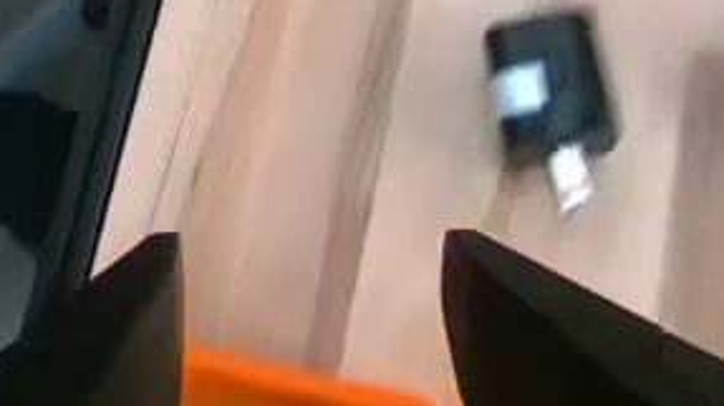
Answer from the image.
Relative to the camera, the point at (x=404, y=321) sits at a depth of 27.1 centimetres.
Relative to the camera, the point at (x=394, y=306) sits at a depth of 27.2 centimetres.
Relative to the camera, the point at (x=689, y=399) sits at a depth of 6.9 centimetres.
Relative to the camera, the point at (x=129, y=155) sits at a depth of 29.9 centimetres.
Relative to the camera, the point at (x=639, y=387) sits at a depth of 7.0 centimetres.
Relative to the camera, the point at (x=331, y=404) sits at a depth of 23.6 centimetres.
